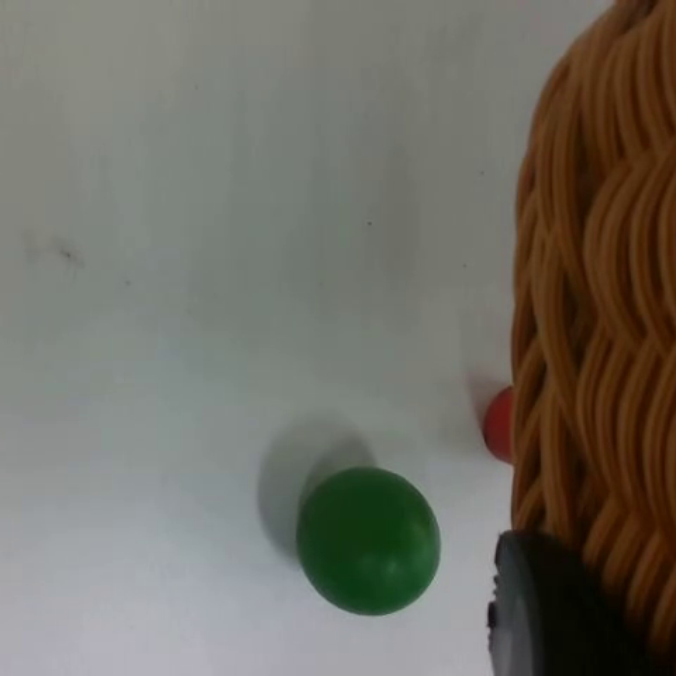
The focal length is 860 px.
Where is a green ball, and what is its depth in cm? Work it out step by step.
Pixel: (368, 528)
Edge pixels: (368, 468), (368, 614)
Size in the image = 614 - 468 = 146 px
Real size ~ 4.2 cm
Depth = focal length * real size / size in the image = 860 * 4.2 / 146 = 24.7 cm
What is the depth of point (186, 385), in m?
0.26
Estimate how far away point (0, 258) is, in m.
0.23
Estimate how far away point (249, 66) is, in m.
0.26
